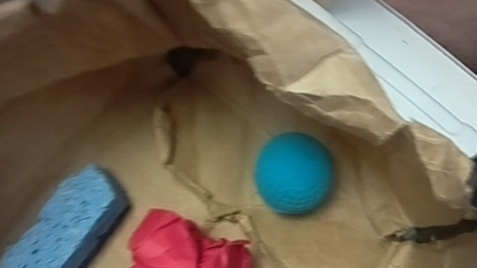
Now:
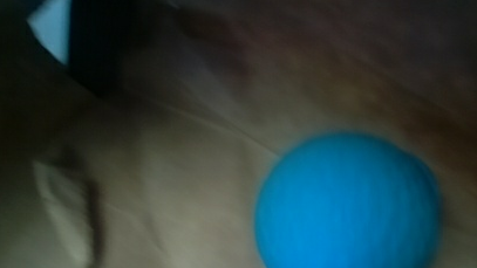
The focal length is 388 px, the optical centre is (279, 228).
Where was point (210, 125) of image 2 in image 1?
[234, 107]
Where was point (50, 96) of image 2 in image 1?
[155, 70]
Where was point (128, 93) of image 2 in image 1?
[196, 79]
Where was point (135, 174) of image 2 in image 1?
[192, 123]
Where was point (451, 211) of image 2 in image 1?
[340, 179]
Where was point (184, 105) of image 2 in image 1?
[223, 93]
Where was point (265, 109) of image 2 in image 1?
[263, 106]
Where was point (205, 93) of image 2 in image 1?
[235, 90]
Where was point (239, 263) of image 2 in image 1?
[232, 178]
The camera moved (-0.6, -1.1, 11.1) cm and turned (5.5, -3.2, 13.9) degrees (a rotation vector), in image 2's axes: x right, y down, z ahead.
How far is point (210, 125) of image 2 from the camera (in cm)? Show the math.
Match in image 1: (234, 107)
Lens distortion: small
Corrected for the turn = (234, 107) rotated by (-5.5, 3.2, -13.9) degrees = (234, 158)
Shift in y = 158 - 125 = 33 px
Pixels from centre = 158 - 228 = -70 px
Depth = (focal length × move down - pixels from centre × move ahead) / shift = (388 × (-1.1) - (-70) × 11.1) / 33 = (-426.8 - (-777)) / 33 = 350.2 / 33 = 10.6 cm
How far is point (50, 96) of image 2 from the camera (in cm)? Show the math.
Match in image 1: (155, 70)
Lens distortion: too large to triangulate
Depth by eye ≈ 10.7 cm
